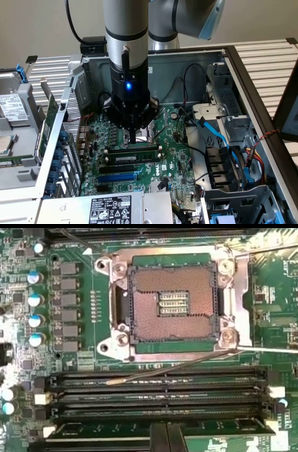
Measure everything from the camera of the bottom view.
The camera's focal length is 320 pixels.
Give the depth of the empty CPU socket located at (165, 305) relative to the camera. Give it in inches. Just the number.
8
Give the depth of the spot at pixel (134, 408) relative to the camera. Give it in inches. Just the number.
9
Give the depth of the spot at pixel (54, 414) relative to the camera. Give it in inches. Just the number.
8
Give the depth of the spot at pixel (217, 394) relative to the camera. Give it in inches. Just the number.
9
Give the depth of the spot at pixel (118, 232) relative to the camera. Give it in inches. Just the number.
8
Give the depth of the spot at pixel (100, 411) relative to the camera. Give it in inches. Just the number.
9
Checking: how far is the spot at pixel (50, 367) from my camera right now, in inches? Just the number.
9
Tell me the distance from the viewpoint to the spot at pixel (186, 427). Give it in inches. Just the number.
8
